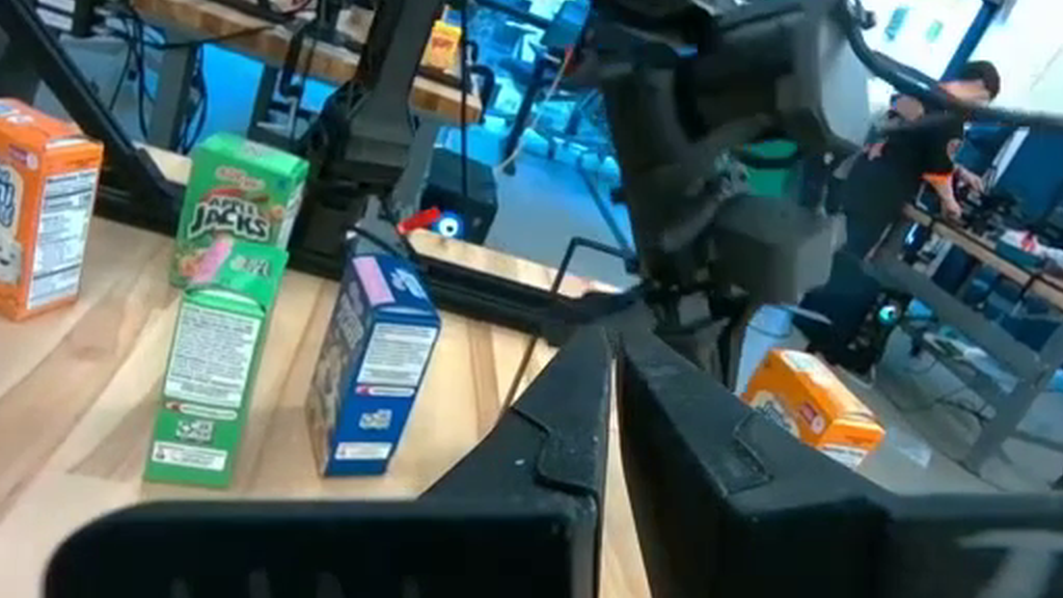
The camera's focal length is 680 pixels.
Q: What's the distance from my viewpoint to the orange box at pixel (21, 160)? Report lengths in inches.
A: 15.9 inches
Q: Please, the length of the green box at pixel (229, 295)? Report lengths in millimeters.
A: 135 millimeters
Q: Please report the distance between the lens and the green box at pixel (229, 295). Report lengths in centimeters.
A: 33.5 centimeters
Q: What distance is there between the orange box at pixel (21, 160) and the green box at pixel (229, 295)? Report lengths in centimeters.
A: 19.0 centimeters
